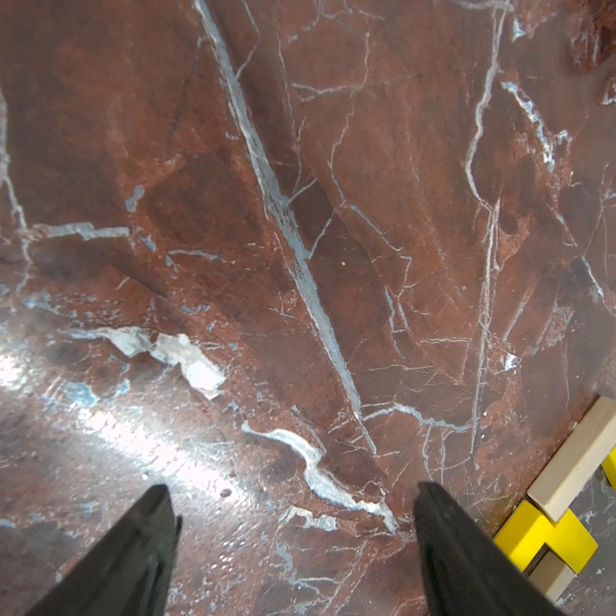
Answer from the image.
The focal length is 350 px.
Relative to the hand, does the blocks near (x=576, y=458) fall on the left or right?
Right
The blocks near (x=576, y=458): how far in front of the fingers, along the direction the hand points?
Around 11.1 centimetres
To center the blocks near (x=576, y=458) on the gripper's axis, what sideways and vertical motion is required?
20.1 centimetres right, 11.3 centimetres down
